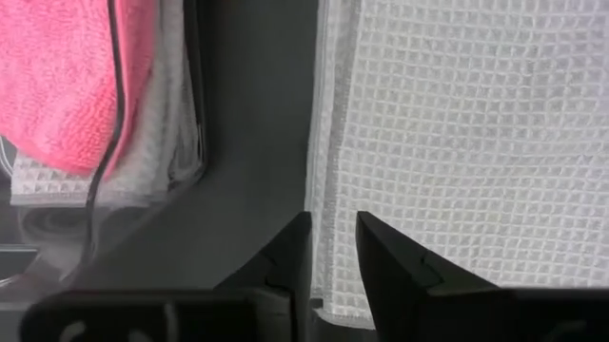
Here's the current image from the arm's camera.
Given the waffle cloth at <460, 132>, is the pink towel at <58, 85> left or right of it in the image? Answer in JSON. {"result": "left"}
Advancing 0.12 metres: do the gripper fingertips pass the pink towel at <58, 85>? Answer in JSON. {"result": true}
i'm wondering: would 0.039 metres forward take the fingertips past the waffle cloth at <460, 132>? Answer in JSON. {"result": false}
